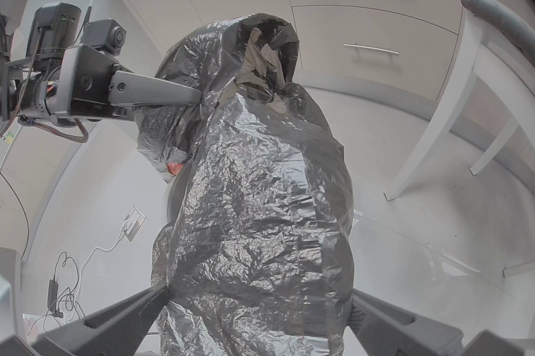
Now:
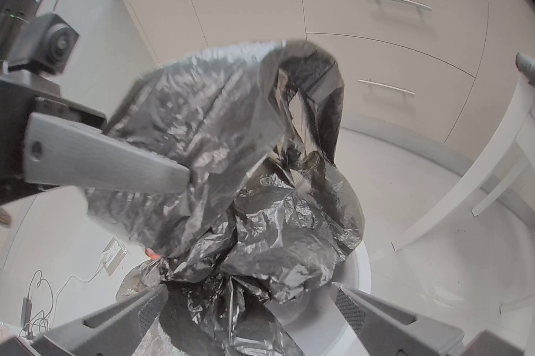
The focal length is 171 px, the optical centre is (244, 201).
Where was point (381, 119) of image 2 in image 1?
[372, 80]
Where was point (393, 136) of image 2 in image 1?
[386, 96]
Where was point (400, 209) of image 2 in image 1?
[393, 163]
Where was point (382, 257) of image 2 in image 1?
[374, 205]
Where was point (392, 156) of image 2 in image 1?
[386, 116]
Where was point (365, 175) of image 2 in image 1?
[358, 133]
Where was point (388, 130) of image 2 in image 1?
[381, 91]
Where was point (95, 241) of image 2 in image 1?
[116, 213]
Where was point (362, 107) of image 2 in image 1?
[353, 70]
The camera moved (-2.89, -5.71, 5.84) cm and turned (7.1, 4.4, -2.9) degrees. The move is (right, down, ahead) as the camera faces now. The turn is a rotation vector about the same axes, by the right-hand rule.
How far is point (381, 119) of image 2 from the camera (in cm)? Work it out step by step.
Same point in image 1: (372, 80)
Lens distortion: too large to triangulate
Estimated depth: about 40.1 cm
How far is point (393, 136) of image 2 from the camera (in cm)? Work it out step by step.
Same point in image 1: (386, 96)
Lens distortion: too large to triangulate
Estimated depth: about 43.6 cm
